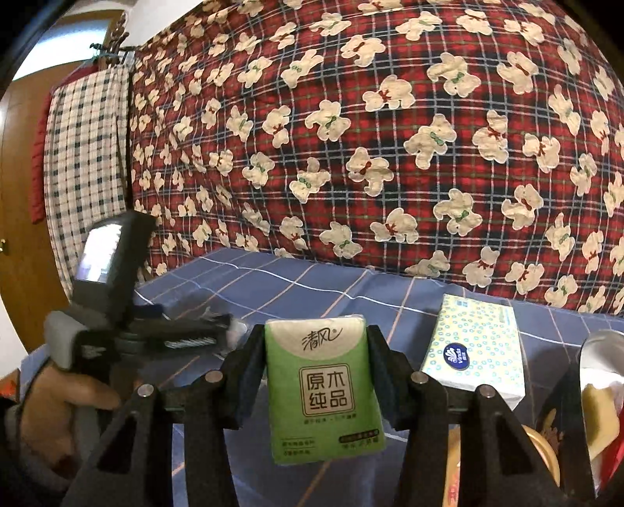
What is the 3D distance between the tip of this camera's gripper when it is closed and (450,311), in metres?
0.158

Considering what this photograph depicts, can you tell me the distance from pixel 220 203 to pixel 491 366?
0.595 m

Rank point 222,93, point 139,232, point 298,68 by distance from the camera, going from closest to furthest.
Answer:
point 139,232
point 298,68
point 222,93

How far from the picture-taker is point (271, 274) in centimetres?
42.0

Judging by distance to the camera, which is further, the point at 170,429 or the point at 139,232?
the point at 139,232

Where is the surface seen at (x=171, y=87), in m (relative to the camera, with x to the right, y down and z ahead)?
(-0.399, -0.506, 0.431)

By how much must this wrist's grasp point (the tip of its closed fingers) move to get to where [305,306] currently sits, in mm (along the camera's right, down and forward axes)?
(-14, 15, 198)

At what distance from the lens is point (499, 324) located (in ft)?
0.580

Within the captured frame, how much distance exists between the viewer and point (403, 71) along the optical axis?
0.771 ft

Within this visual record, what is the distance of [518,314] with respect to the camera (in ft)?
0.861

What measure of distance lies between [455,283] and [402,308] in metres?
0.129

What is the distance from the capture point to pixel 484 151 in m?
0.239

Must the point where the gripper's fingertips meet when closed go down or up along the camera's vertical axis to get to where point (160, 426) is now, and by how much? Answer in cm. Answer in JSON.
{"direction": "down", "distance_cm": 1.6}

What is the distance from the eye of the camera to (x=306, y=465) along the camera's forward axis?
0.434 feet

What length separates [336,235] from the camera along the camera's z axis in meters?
0.411

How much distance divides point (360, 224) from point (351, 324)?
29.3 cm

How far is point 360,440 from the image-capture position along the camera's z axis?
83 mm

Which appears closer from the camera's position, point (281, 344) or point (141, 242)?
point (281, 344)

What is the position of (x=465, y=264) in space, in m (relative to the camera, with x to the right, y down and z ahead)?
(0.242, -0.007, 0.330)

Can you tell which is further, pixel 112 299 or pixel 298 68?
pixel 298 68

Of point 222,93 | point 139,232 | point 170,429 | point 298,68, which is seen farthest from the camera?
point 222,93

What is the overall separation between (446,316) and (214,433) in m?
0.219

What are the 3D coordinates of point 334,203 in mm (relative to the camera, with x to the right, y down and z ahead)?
(33, -106, 380)

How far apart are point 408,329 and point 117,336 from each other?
0.945ft

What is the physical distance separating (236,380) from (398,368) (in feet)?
0.197

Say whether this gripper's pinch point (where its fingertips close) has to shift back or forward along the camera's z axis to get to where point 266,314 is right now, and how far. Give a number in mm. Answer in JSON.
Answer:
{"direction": "forward", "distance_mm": 183}

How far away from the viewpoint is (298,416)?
0.087 meters
